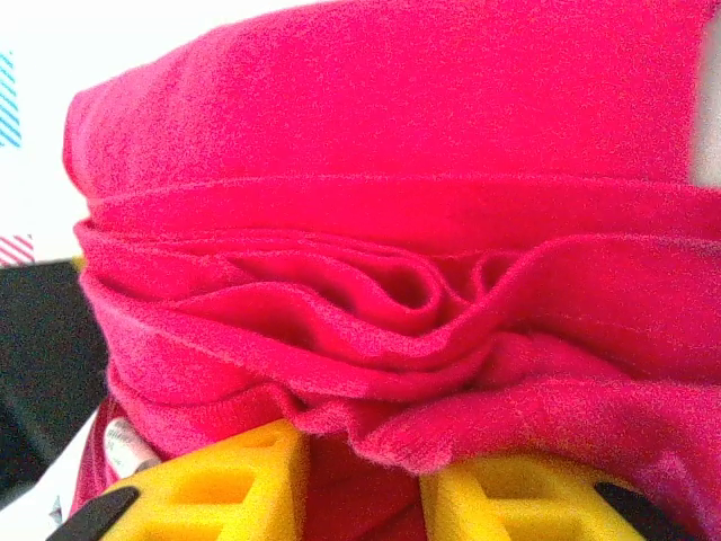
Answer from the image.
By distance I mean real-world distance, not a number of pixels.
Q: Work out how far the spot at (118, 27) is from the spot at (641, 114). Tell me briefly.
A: Close to 227 mm.
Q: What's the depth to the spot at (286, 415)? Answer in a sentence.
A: Its depth is about 87 mm.
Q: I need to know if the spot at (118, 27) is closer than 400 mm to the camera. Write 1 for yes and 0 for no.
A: 1
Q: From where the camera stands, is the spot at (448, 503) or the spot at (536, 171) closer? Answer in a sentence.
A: The spot at (448, 503) is the nearer one.
